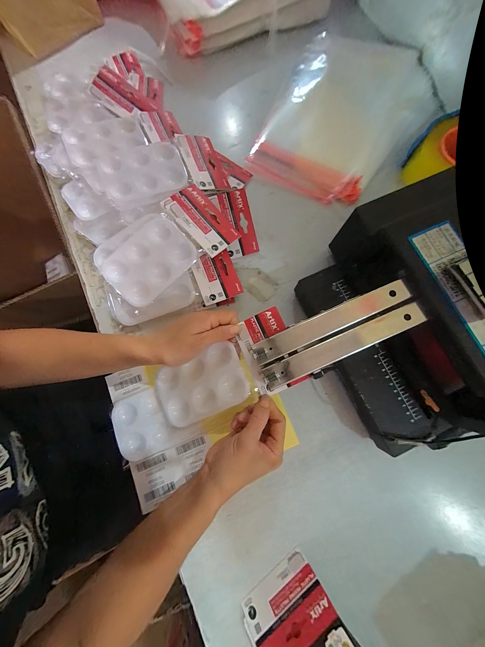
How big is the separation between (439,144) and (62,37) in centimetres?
76.1

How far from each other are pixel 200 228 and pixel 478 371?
0.385 metres

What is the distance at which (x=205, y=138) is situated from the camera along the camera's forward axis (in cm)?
35.9

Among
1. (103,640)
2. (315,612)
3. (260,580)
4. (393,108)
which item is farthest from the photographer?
(393,108)

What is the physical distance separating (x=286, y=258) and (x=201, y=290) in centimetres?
15.9

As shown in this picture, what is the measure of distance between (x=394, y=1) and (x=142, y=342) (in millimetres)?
784

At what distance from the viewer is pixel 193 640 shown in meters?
0.461

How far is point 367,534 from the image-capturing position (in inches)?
11.20

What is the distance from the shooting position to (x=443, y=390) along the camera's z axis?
0.261 meters

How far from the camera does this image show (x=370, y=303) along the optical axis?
0.240 m

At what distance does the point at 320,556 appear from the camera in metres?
0.274

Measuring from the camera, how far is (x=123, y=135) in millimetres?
357

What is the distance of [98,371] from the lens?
26.3 centimetres

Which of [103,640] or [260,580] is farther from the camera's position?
[260,580]

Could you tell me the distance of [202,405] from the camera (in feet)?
0.883

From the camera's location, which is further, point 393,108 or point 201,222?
point 393,108

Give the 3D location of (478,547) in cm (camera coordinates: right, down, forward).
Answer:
(31.9, 30.3, 28.2)

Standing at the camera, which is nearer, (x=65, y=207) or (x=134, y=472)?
(x=134, y=472)

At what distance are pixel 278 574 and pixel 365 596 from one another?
119mm

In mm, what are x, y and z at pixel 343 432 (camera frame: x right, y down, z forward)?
(150, 162, 311)

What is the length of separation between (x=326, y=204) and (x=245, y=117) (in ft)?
0.837

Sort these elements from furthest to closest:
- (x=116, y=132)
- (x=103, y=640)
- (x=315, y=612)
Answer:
(x=116, y=132), (x=315, y=612), (x=103, y=640)

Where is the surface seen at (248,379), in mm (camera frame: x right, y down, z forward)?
(8, 70, 259)
